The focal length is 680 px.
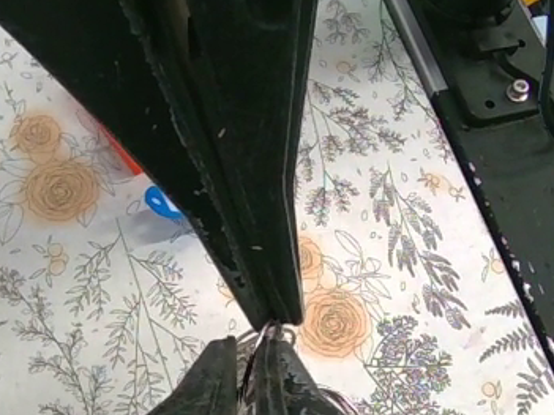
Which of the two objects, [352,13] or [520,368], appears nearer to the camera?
[520,368]

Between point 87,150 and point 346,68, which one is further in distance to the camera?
point 346,68

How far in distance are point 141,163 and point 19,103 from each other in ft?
1.098

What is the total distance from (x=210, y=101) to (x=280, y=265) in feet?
0.129

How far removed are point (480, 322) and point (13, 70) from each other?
1.047 feet

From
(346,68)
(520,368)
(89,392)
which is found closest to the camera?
(89,392)

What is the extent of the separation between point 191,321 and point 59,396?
0.256ft

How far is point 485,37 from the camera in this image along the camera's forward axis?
1.482 feet

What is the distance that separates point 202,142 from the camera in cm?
11.3

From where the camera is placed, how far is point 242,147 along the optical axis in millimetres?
113

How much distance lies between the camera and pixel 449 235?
0.398 meters

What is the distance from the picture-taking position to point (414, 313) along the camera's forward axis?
37.3cm

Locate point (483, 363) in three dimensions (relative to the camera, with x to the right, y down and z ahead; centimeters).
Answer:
(11.2, 8.5, 36.3)

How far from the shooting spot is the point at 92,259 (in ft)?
1.222

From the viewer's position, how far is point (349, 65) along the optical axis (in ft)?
1.476

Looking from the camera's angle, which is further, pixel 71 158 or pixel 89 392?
pixel 71 158

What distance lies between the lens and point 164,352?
0.351 meters

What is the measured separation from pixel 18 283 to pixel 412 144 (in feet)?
0.806

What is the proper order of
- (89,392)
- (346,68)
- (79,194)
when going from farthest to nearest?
(346,68)
(79,194)
(89,392)

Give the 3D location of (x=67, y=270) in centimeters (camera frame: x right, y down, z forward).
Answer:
(-11.5, 3.5, 36.8)

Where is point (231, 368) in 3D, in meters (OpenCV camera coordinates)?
(-0.008, 0.028, 0.116)

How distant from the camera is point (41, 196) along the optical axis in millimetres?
388

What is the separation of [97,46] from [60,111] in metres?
0.336
